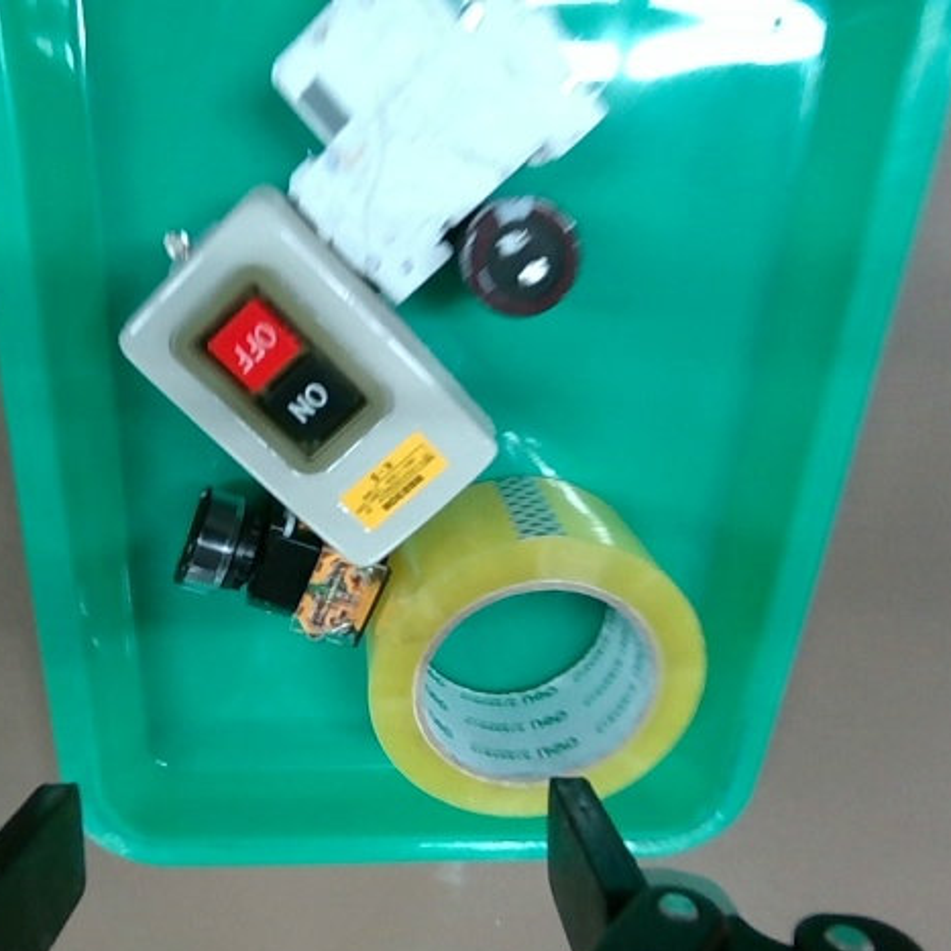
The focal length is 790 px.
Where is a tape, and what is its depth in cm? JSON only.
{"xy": [481, 752], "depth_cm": 28.4}
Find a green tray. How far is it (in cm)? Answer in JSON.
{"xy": [744, 198], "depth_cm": 24.2}
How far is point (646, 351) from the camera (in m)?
0.261
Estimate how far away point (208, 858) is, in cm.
30.2
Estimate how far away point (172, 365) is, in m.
0.205
